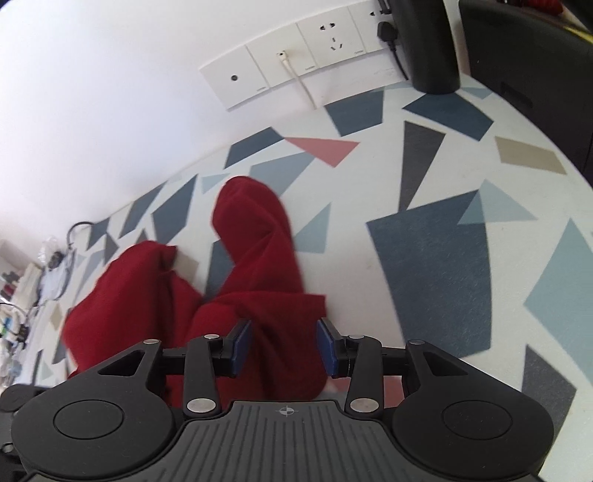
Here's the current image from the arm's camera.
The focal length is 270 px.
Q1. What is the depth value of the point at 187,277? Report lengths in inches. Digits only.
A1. 12.5

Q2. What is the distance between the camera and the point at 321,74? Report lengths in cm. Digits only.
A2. 37.4

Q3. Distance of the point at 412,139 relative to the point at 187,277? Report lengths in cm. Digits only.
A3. 31.4

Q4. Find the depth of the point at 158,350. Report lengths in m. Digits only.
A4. 0.082

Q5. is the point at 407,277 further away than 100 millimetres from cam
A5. yep

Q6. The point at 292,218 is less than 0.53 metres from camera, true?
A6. yep

